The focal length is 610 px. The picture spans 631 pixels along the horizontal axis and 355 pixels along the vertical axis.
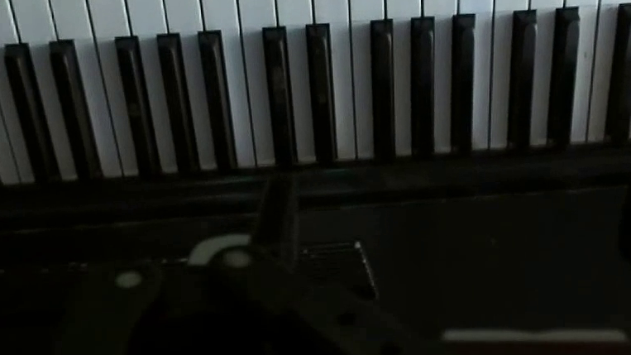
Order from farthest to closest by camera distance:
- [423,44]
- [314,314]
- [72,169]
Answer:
[72,169], [423,44], [314,314]

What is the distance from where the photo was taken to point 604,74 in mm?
398

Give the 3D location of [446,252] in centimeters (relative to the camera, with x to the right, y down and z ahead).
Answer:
(8.3, 4.7, 38.4)

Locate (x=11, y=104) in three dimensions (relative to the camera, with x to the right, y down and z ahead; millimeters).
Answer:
(-200, -49, 408)

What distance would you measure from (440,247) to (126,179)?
0.715 feet

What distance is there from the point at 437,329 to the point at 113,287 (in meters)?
0.26

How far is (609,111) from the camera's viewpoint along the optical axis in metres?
0.41

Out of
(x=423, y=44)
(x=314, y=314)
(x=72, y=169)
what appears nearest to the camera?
(x=314, y=314)

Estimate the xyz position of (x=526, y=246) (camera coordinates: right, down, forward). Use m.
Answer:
(0.134, 0.043, 0.382)

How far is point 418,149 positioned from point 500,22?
0.10 m

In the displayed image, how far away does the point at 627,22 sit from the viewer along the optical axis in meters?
0.38

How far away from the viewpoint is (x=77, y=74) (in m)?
0.40

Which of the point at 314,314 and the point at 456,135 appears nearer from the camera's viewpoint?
the point at 314,314

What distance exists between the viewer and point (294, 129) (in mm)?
412

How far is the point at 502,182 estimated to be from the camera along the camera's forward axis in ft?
1.36

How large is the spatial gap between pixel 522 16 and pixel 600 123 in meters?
0.10

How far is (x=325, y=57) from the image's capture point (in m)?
0.39

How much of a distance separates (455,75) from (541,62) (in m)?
0.06

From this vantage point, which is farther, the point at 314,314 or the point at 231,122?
the point at 231,122

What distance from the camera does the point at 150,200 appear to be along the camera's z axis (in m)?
0.41

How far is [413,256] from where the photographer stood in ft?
1.26

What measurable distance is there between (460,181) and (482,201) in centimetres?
2.2
